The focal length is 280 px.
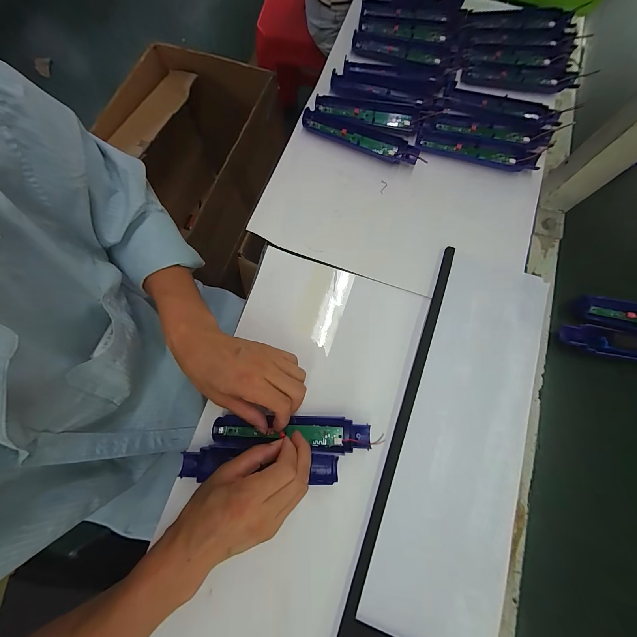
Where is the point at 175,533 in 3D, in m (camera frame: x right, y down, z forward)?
(-0.127, 0.191, 0.248)

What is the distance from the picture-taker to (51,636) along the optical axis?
0.784 feet

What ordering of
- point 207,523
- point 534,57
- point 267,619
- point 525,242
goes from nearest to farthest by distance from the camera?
1. point 207,523
2. point 267,619
3. point 525,242
4. point 534,57

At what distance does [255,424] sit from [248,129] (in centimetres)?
71.9

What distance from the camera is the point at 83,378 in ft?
0.86

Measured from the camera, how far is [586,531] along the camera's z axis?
1.146 ft

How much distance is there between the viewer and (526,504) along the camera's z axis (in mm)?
312

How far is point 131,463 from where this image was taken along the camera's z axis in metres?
0.36

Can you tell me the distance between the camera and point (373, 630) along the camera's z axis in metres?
0.28

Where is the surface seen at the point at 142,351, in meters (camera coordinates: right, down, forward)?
(-0.242, 0.045, 0.384)

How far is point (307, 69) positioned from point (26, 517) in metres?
1.27

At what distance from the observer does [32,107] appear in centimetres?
19.1

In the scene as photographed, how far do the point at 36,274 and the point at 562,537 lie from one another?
634mm

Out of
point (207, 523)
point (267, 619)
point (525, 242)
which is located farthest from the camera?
point (525, 242)

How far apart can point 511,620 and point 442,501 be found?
0.425ft

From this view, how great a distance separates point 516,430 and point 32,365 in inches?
18.31

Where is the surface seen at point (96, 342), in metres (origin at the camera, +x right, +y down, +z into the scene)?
(-0.230, 0.025, 0.288)

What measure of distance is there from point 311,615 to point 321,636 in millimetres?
19

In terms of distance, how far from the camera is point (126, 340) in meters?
0.30

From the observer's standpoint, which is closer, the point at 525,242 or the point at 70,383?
the point at 70,383

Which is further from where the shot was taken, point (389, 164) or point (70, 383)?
point (389, 164)

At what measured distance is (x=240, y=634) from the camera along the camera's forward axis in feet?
0.92

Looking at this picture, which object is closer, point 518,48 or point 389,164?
point 389,164
